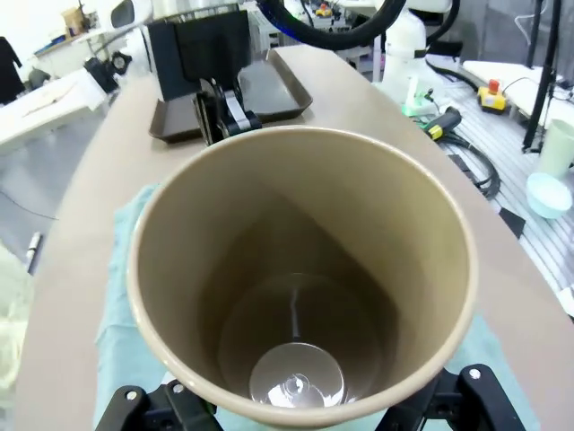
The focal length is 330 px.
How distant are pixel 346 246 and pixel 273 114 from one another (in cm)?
41.7

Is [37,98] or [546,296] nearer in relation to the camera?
[546,296]

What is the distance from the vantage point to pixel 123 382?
0.226m

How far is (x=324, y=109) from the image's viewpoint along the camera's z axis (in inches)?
21.97

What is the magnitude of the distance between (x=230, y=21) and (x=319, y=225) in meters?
0.170

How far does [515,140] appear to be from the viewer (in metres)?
0.722

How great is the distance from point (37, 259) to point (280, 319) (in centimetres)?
209.0

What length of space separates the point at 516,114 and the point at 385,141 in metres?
0.670

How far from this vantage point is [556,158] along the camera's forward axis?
503 millimetres

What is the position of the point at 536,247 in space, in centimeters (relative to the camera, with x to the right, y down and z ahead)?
(46.4, 4.8, 47.5)

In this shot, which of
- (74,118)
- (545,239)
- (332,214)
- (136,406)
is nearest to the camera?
(136,406)

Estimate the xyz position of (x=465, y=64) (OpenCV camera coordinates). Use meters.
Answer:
(0.662, -0.578, 0.974)

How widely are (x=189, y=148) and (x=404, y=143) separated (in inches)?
13.34

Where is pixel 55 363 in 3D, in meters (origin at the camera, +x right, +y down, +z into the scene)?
(-0.240, 0.147, 0.254)

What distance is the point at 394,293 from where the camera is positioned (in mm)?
132

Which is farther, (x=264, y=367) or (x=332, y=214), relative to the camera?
(x=264, y=367)

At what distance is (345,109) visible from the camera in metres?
0.555

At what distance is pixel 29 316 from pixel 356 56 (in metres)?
3.175

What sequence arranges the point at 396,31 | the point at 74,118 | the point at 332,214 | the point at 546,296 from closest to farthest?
the point at 332,214 → the point at 546,296 → the point at 396,31 → the point at 74,118

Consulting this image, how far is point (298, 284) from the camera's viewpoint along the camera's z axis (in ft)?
0.549

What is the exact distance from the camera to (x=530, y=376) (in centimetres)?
21.1

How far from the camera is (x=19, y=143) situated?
34.38 inches

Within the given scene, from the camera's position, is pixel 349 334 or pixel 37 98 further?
pixel 37 98
